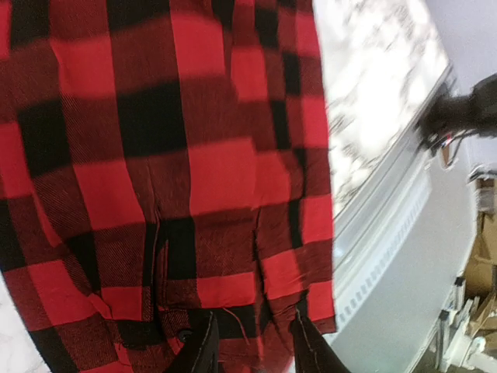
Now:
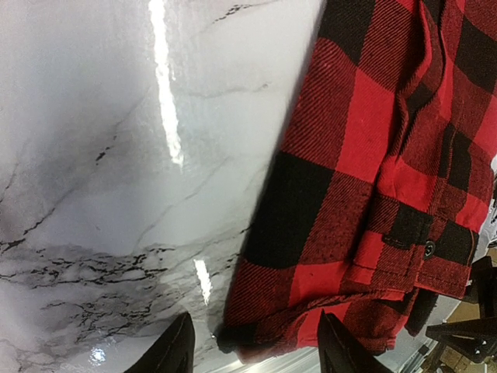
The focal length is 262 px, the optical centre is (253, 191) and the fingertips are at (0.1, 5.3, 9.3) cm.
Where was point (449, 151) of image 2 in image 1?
[152, 253]
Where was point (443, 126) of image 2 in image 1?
[140, 231]
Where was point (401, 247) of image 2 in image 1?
[140, 348]
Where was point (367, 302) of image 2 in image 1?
out of view
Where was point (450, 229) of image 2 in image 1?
[198, 315]
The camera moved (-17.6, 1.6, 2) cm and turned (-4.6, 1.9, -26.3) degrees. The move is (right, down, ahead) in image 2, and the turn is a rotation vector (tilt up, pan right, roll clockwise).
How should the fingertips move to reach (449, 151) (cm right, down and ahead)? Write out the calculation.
In image 1: (152, 253)
Lens distortion: too large to triangulate
Estimated depth ≈ 11.5 cm
Right of the camera ≈ 10.7 cm
Down from the camera ≈ -2.2 cm
Offset = (right, down, depth) - fingertips = (10.7, -2.2, 11.5) - (0.1, 5.3, 9.3) = (10.6, -7.5, 2.2) cm
Between the fingers? no
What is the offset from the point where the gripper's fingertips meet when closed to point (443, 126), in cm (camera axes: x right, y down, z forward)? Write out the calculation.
In image 1: (140, 231)
Lens distortion: too large to triangulate
Estimated depth ≈ 11.8 cm
Right of the camera ≈ 10.7 cm
Down from the camera ≈ -3.7 cm
Offset = (right, down, depth) - fingertips = (10.7, -3.7, 11.8) - (0.1, 5.3, 9.3) = (10.6, -9.0, 2.5) cm
Between the fingers? no
